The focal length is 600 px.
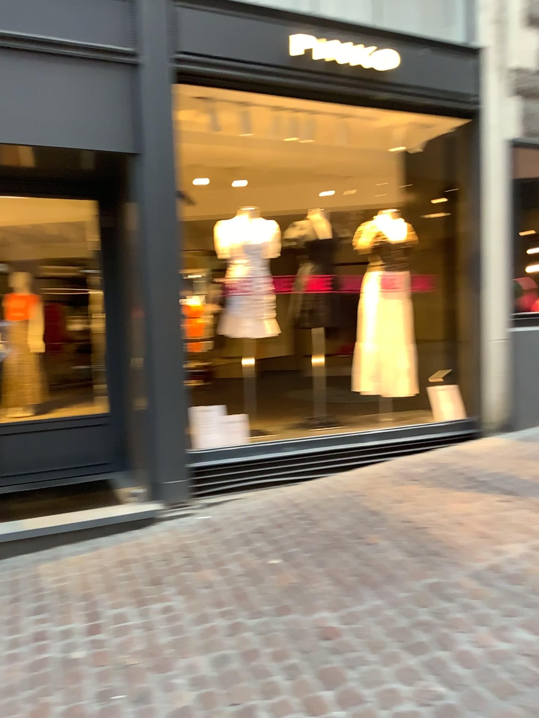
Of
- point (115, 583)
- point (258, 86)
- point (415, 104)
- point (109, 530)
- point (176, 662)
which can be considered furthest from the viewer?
point (415, 104)

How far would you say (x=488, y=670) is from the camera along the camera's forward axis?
2.03 metres

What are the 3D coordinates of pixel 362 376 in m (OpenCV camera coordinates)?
(0.78, 0.21, 4.95)

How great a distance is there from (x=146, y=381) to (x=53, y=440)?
114 centimetres

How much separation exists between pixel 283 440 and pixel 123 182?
2.12m

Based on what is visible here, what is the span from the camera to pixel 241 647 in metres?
2.30

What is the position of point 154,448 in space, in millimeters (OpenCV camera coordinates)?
(-733, 628, 3826)

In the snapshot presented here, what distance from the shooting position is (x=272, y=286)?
4.32 meters

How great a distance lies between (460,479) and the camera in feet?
12.7

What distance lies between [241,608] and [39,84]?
3.09m

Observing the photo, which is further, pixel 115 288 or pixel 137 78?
pixel 115 288

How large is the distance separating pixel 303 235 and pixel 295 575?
2.68 metres

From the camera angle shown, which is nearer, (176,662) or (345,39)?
(176,662)

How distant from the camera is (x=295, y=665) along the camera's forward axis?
2164 mm

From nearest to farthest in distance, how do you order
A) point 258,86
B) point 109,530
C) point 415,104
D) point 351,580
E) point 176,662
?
point 176,662, point 351,580, point 109,530, point 258,86, point 415,104

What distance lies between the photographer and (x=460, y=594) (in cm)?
251

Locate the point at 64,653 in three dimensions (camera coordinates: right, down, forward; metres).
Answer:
(-0.81, 1.21, 2.37)

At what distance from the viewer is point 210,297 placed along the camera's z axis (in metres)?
4.34

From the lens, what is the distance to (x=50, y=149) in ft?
11.8

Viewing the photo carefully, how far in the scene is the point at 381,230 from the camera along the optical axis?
4.85 m

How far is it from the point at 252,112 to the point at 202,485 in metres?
2.71

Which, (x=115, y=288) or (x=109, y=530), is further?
(x=115, y=288)

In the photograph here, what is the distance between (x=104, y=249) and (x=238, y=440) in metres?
1.94
